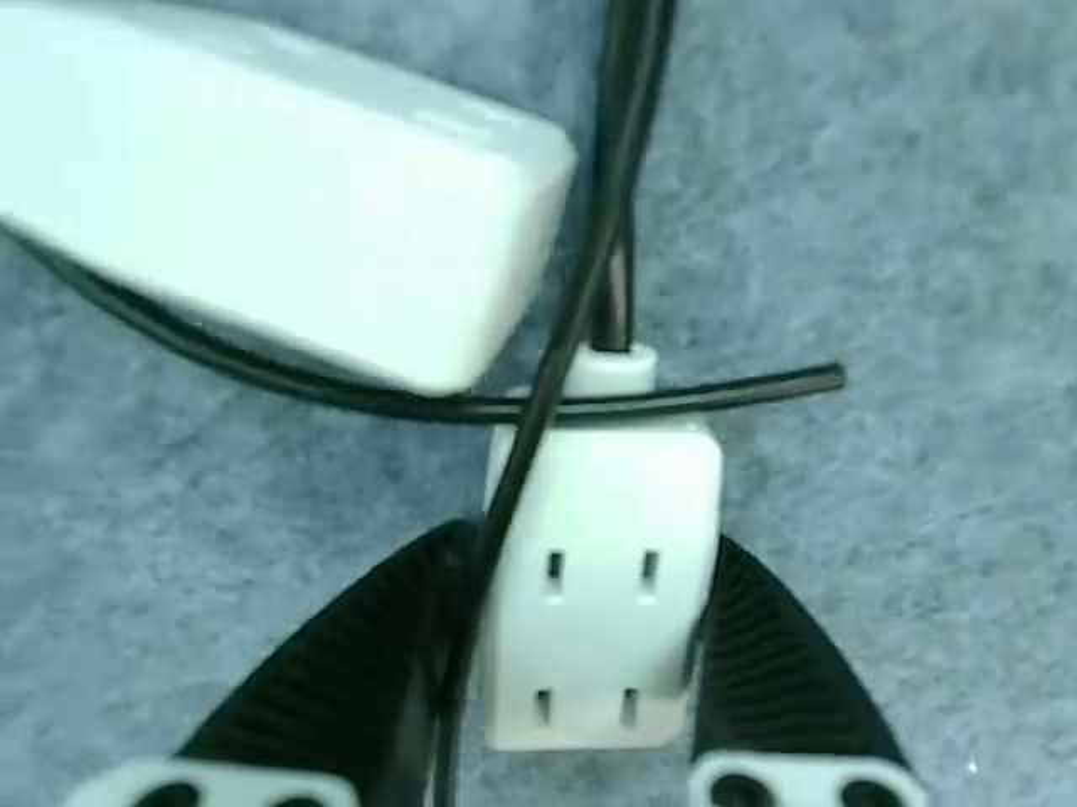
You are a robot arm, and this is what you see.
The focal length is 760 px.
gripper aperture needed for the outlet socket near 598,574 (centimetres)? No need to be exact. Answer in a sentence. From the image, the width of the outlet socket near 598,574 is estimated at 3 cm.
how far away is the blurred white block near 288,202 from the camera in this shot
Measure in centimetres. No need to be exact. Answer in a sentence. The blurred white block near 288,202 is at a depth of 7 cm.
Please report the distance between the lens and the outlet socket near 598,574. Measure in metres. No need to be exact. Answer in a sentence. The outlet socket near 598,574 appears at a camera distance of 0.10 m.
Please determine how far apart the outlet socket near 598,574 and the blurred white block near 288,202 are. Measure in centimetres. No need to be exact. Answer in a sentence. The straight-line distance between the outlet socket near 598,574 and the blurred white block near 288,202 is 6 cm.
